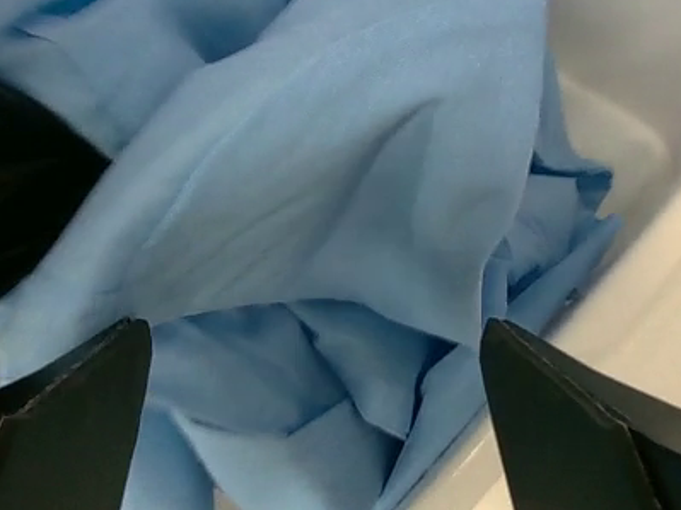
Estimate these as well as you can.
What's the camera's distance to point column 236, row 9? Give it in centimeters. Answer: Roughly 19.1 centimeters from the viewpoint.
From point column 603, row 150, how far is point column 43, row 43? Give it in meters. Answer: Close to 0.290 meters.
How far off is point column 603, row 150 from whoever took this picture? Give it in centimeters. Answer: Around 35.2 centimeters.
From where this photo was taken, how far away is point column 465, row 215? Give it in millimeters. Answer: The depth is 168 millimeters.
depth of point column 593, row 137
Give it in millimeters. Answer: Roughly 354 millimeters from the viewpoint.
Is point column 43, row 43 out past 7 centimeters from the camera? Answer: yes
